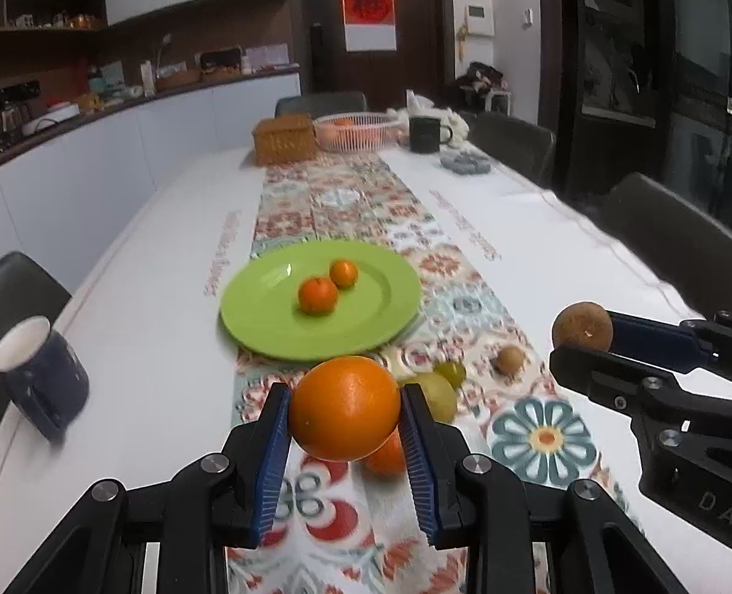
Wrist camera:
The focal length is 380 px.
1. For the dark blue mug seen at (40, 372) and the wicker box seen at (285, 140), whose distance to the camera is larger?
the wicker box
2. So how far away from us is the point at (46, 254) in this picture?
34.6 inches
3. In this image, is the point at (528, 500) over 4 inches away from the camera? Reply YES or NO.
NO
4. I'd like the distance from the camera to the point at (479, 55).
78.1 inches
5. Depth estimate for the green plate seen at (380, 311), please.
15.4 inches
